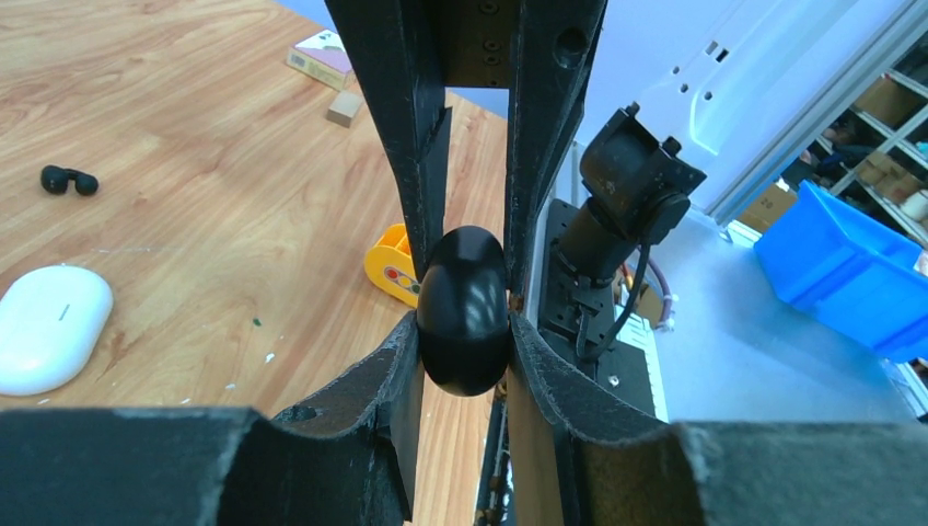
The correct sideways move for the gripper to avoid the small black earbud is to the right.
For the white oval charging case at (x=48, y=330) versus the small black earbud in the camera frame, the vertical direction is down.
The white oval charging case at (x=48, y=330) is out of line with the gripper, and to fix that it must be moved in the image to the right.
